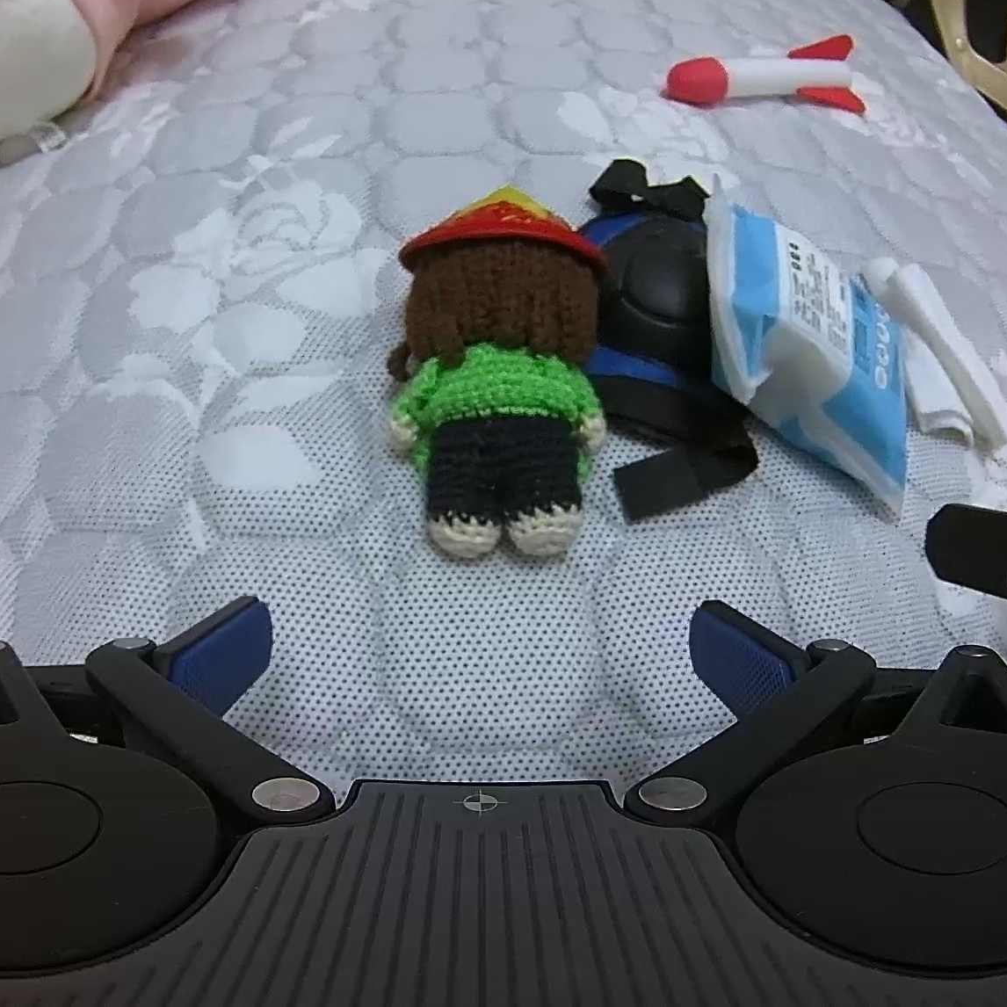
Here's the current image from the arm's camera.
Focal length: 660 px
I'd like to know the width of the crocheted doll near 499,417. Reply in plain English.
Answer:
From the image, the width of the crocheted doll near 499,417 is estimated at 6.9cm.
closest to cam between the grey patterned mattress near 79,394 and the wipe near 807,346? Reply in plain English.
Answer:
Weighing the grey patterned mattress near 79,394 against the wipe near 807,346 for camera distance, the nearer is the wipe.
